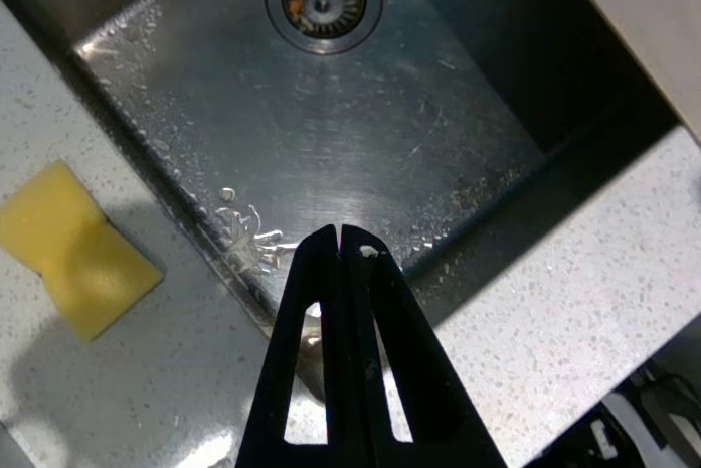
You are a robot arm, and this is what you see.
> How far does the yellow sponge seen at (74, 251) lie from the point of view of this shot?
around 381 mm
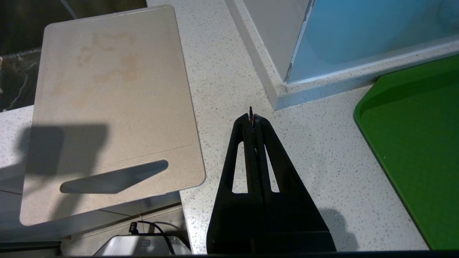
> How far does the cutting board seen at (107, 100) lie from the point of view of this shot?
around 365 mm
